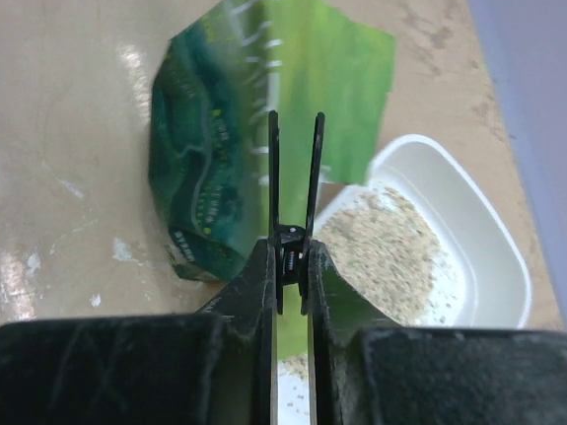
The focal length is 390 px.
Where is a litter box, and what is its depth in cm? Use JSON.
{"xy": [481, 290], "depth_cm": 50.1}
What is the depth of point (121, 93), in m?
0.367
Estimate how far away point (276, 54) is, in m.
0.214
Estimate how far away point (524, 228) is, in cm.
58.8
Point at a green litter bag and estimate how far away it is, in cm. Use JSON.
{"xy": [271, 48], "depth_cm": 21.2}
